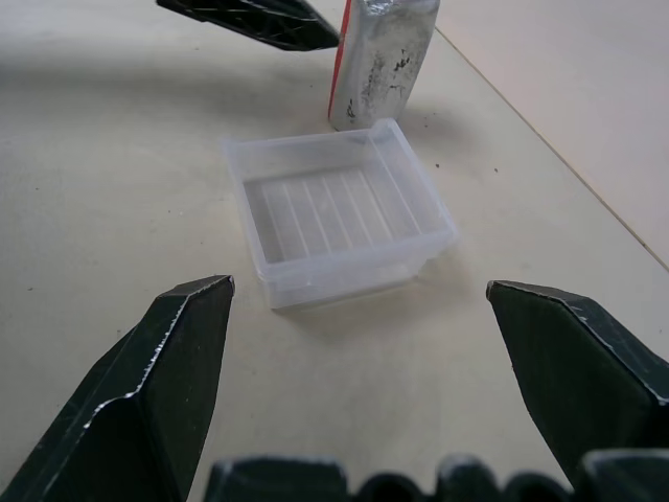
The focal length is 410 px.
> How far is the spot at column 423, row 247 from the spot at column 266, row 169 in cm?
11.0
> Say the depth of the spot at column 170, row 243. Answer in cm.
22.0
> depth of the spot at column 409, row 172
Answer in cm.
26.8
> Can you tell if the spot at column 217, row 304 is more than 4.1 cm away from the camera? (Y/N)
Y
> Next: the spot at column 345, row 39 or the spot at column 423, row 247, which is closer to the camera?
spot at column 423, row 247
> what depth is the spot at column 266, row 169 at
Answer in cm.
26.0
